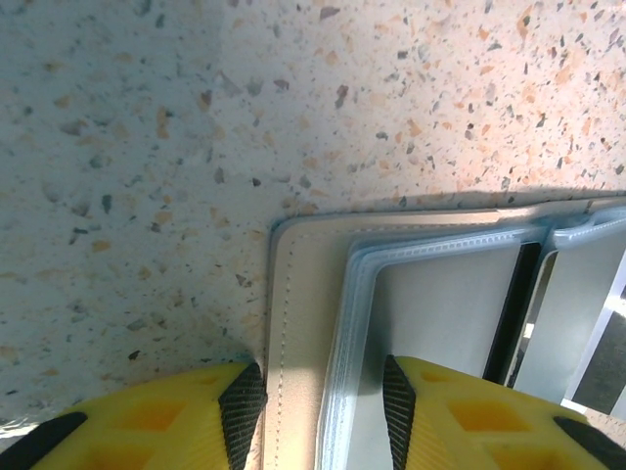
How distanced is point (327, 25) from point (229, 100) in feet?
0.07

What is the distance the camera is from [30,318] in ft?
0.21

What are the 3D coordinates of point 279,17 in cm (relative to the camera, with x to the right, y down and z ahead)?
(-0.6, -3.6, 6.3)

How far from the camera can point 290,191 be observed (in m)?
0.08

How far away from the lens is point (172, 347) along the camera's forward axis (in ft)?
0.26

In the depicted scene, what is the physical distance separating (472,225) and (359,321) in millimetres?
39

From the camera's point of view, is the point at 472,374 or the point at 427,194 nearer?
the point at 427,194

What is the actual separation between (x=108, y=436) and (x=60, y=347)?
0.87 inches

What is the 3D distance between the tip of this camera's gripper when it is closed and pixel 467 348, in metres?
0.05

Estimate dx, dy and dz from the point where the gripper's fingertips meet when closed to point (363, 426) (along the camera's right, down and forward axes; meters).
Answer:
(0.012, 0.017, 0.007)

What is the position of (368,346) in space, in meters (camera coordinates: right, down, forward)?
(0.013, 0.027, 0.091)

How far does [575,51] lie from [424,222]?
57mm

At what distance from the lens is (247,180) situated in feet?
0.23

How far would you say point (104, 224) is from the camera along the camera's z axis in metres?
0.06

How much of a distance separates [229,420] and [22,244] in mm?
47

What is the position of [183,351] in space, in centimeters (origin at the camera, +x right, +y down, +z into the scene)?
(-2.7, 2.4, 8.0)

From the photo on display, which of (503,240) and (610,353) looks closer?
(503,240)

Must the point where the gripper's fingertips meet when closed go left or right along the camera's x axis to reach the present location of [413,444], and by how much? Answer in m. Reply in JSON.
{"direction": "right", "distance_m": 0.017}

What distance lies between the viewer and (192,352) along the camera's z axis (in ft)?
0.27

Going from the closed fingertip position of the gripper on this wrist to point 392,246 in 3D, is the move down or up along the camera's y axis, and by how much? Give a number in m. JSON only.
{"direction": "up", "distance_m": 0.032}

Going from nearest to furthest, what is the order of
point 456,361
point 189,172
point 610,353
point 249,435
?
point 189,172
point 249,435
point 456,361
point 610,353

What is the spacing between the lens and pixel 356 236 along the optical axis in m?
0.08

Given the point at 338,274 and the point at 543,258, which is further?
the point at 543,258

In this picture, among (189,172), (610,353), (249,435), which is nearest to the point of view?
(189,172)

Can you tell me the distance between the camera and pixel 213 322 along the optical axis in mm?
80

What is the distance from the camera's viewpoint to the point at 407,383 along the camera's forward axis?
0.07 meters

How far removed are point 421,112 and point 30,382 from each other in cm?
9.3
